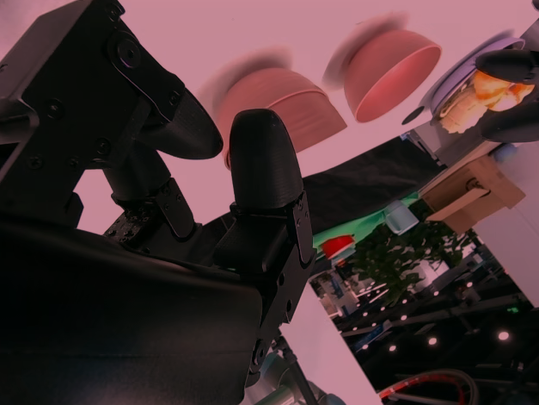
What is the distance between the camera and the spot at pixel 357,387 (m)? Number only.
1.933
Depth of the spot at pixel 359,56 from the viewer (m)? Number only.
0.379
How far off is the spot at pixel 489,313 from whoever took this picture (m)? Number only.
4.447
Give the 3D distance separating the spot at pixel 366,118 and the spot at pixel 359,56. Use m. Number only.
0.081
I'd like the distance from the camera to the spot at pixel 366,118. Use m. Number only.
0.432
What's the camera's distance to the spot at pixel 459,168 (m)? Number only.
1.960
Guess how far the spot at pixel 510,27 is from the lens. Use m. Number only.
0.599
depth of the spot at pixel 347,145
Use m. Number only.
0.670
